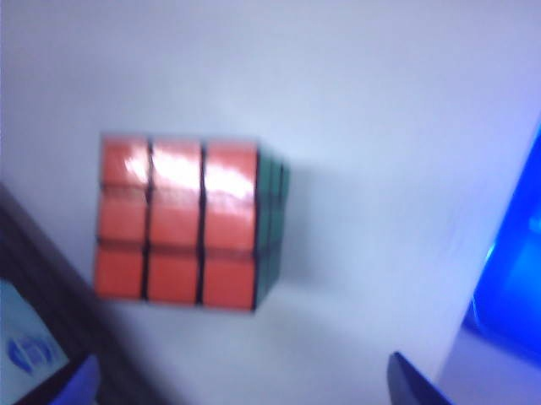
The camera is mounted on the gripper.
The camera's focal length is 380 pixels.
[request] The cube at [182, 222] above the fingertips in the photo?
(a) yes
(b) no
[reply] a
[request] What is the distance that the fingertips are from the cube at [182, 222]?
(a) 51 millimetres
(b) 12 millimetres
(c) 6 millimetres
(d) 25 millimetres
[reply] a
